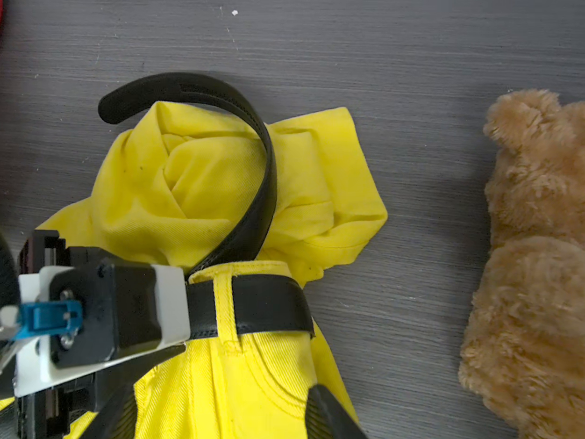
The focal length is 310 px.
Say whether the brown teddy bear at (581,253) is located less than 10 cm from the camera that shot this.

no

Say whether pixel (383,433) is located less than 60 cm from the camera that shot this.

yes

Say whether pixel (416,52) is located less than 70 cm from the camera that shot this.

yes

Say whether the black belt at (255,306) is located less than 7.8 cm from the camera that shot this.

no

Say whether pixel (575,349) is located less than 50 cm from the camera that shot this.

yes

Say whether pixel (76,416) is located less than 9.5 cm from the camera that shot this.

no

